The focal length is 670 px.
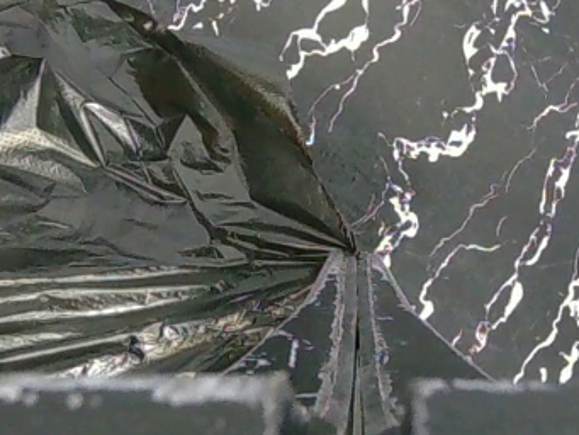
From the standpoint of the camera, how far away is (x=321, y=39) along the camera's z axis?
1.516ft

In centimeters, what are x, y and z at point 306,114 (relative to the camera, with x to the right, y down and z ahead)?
(1.2, -7.1, 46.1)

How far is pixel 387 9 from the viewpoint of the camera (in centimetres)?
46.9

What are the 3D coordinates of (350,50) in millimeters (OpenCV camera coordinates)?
(43, -119, 465)

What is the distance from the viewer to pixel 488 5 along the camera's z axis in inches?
19.00

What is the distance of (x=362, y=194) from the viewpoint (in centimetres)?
47.0

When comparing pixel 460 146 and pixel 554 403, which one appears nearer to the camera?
pixel 554 403

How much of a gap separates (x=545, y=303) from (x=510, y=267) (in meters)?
0.042

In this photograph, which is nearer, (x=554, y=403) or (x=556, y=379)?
(x=554, y=403)

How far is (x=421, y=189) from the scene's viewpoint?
0.477 m

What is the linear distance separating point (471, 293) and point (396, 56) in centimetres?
18.2

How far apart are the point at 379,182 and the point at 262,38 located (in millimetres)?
129

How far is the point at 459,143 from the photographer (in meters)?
0.482

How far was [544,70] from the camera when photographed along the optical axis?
492mm

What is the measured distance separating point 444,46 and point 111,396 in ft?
1.567

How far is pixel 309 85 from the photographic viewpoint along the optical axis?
46.1 cm

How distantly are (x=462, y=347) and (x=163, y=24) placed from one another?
0.392 m

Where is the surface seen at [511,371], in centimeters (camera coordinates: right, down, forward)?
(16.8, 11.6, 49.3)

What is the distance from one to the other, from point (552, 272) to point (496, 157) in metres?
0.101

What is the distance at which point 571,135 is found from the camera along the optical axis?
1.633 feet
